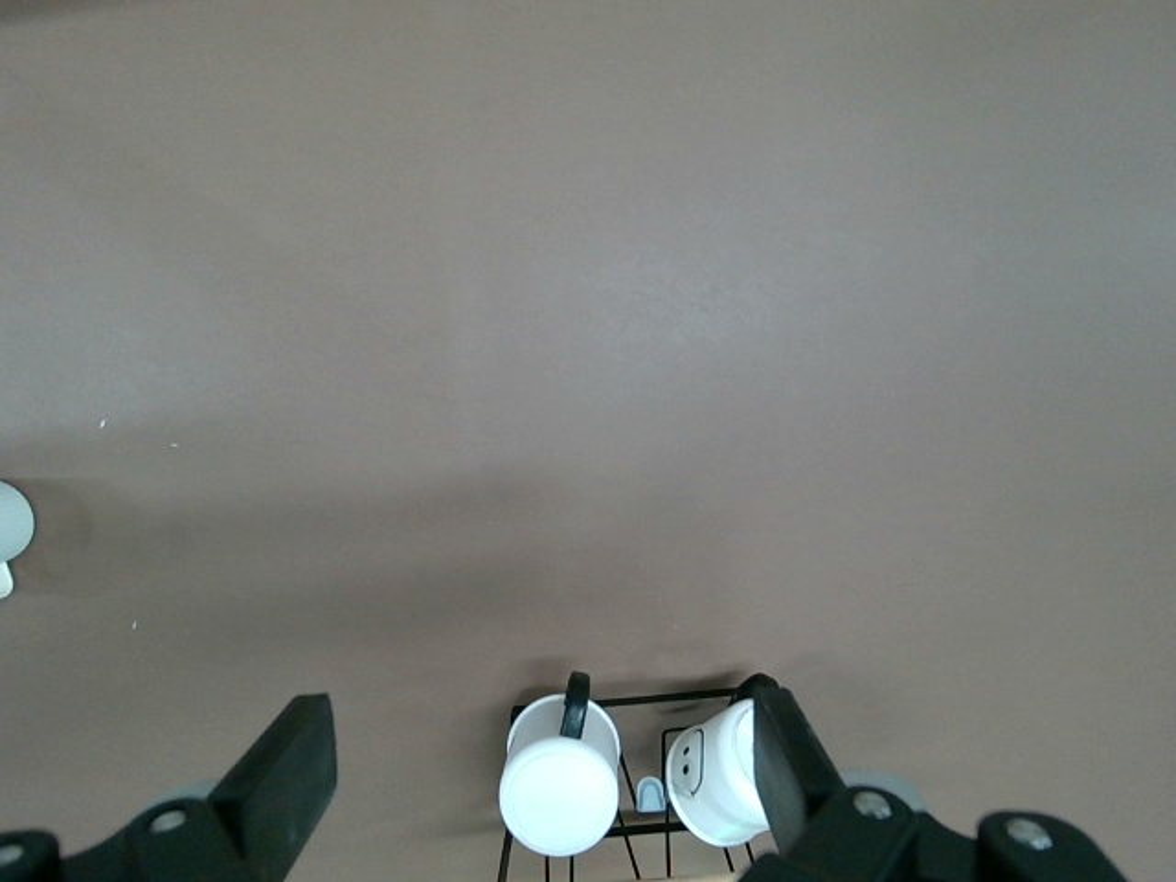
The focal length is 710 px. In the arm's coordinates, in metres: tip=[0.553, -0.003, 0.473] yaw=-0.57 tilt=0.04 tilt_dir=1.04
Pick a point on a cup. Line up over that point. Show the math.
Cup: at (557, 791)
Spot straight below the gripper: (576, 469)
Error right in the picture ≈ -0.016 m
Error up in the picture ≈ -0.222 m
Picture right, in the arm's axes = (cos(yaw), sin(yaw)) = (cos(-0.57), sin(-0.57)) = (0.842, -0.540)
Picture up, in the arm's axes = (-sin(yaw), cos(yaw)) = (0.540, 0.842)
Move = error right · picture right + error up · picture up = -0.016 · (0.842, -0.540) + (-0.222) · (0.540, 0.842) = (-0.133, -0.178) m
New position = tip + move = (0.553, -0.003) + (-0.133, -0.178) = (0.420, -0.181) m
Length of the move = √((-0.133)² + (-0.178)²) = 0.222 m
Lined up before the move (within 0.02 m)? 0.222 ≥ 0.02, so no
